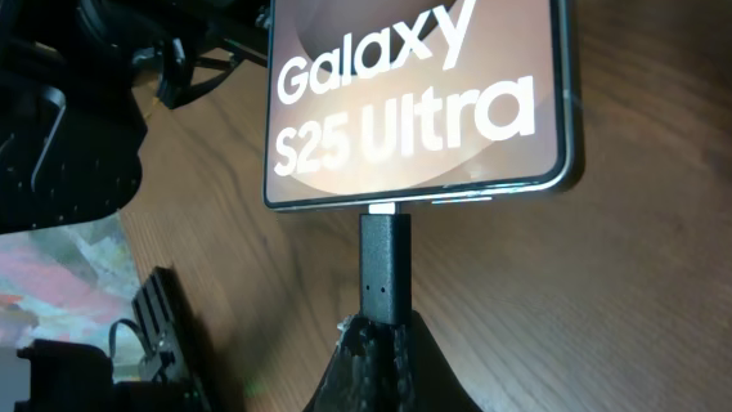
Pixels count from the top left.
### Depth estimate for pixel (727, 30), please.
The camera is 25.5 centimeters from pixel (727, 30).

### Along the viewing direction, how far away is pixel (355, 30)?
9.5 centimeters or so.

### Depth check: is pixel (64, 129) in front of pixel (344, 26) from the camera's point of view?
Nope

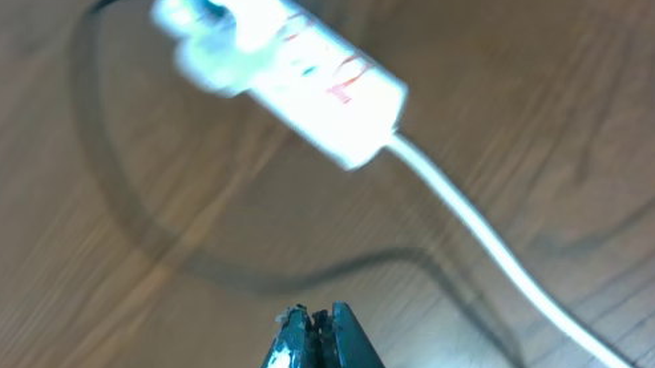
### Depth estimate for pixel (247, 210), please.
The camera is 34.1 centimeters from pixel (247, 210).

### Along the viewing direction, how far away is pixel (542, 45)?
29.2 centimeters or so.

